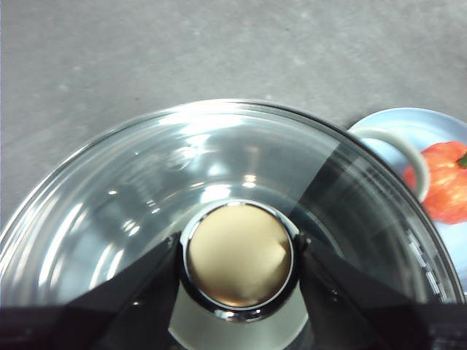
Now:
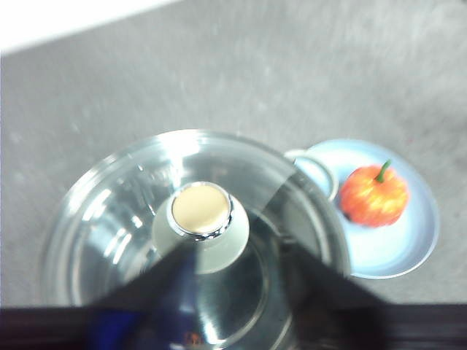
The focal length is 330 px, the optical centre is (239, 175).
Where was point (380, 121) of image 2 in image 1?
[449, 81]
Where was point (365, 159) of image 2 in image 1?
[437, 130]
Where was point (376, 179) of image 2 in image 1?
[458, 162]
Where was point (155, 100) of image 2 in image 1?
[163, 53]
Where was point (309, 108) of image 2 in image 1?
[358, 63]
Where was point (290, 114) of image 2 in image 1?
[335, 72]
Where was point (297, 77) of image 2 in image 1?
[342, 23]
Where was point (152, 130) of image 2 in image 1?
[160, 92]
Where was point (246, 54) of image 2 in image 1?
out of view
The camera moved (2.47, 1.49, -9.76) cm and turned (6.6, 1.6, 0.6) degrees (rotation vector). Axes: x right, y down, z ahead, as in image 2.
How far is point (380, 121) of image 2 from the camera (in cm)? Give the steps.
Same point in image 1: (449, 81)
Lens distortion: small
Without the rotation = (449, 81) rotated by (-6.6, -1.6, -0.6) degrees = (430, 120)
Shift in x = 430 - 380 = 50 px
Pixels from centre = 430 - 239 = 191 px
Depth = (focal length * move right - pixels from centre * move ahead) / shift = (330 * 2.47 - 191 * (-9.76)) / 50 = (815.1 - (-1864.16)) / 50 = 2679.26 / 50 = 53.6 cm
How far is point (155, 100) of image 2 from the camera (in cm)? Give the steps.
Same point in image 1: (163, 53)
Lens distortion: small
Without the rotation = (163, 53) rotated by (-6.6, -1.6, -0.6) degrees = (155, 95)
Shift in y = 95 - 100 = -5 px, too small to triangulate
Depth by eye ≈ 52.6 cm
